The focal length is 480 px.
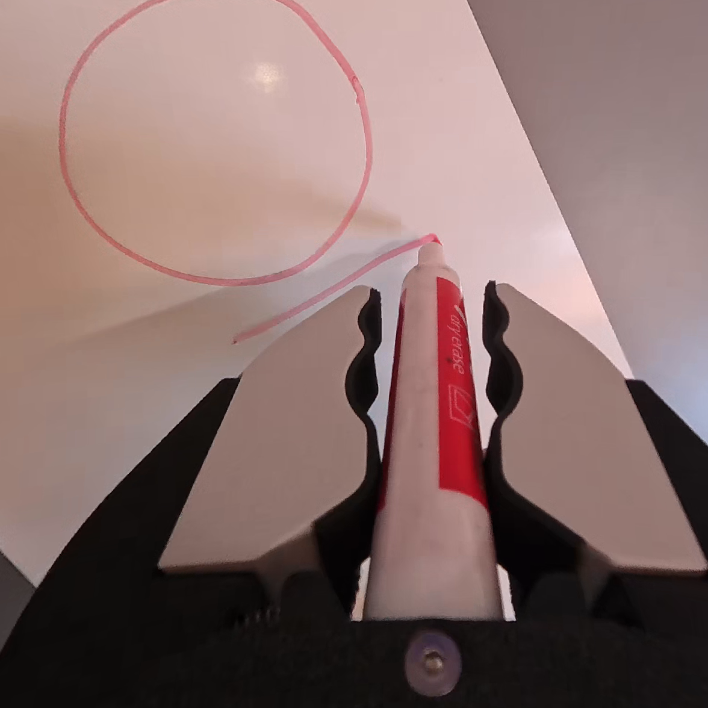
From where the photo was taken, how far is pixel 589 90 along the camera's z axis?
5.77 inches

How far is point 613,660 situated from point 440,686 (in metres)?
0.018

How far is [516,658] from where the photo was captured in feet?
0.163

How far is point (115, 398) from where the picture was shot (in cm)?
18.4

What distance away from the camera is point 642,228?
15.8 cm

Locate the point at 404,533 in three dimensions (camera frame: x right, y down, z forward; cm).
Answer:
(0.8, 2.4, 6.8)

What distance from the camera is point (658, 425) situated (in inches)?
2.99

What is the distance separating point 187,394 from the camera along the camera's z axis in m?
0.182

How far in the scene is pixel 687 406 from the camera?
0.176m

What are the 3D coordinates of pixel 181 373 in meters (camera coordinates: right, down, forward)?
(-0.056, 0.006, 0.180)

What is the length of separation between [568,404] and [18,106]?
176mm

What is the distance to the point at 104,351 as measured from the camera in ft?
0.587

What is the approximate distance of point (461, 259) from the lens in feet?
0.538

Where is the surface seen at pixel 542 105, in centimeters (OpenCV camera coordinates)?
(6.4, -8.4, 14.9)
